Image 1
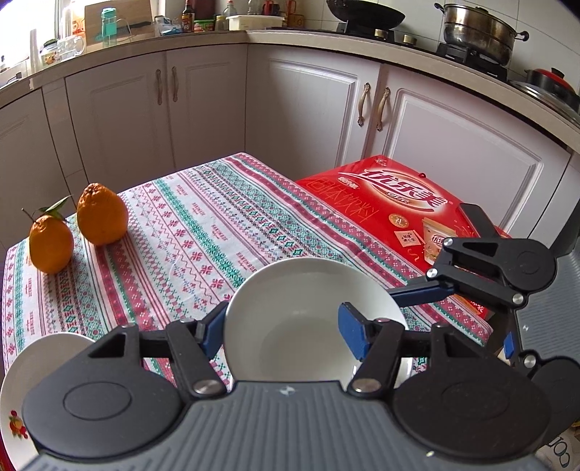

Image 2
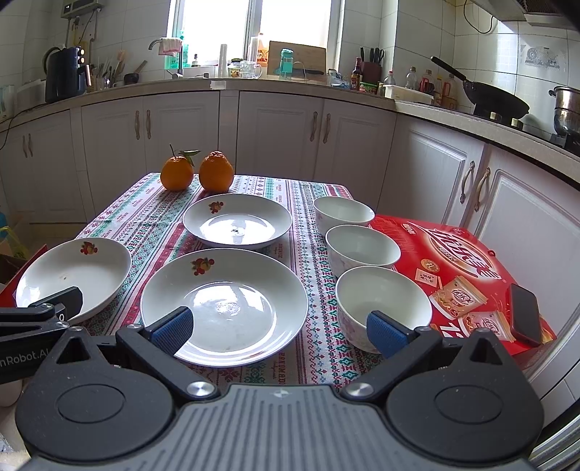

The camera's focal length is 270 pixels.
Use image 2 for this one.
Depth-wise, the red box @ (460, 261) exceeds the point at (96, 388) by 0.426 m.
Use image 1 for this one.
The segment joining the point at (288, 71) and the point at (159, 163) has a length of 0.637 m.
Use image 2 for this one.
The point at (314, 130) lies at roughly 1.170 m from the camera.
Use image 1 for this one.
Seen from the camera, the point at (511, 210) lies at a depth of 0.547 m.
